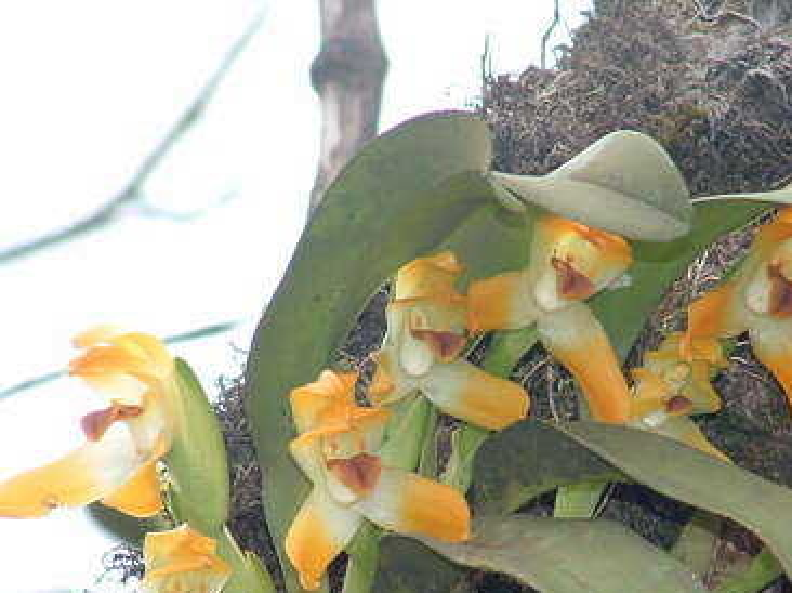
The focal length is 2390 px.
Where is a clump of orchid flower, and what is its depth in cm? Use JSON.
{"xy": [780, 310], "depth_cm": 52.8}
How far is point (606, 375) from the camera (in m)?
0.513
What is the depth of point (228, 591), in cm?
51.4
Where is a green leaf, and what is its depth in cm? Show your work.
Position in the image: (351, 269)
Edges: (265, 511), (451, 113)
Size in pixels = √((451 - 265)² + (511 - 113)²) = 439 px
Physical size ≈ 9.2 cm
Depth = focal length × physical size / size in pixels = 2390 × 9.2 / 439 = 50.1 cm
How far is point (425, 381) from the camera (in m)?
0.512
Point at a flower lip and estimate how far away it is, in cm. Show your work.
Position in the image: (107, 418)
Edges: (83, 429), (139, 405)
Size in pixels = √((139 - 83)² + (429 - 405)²) = 61 px
Physical size ≈ 1.3 cm
Depth = focal length × physical size / size in pixels = 2390 × 1.3 / 61 = 50.9 cm
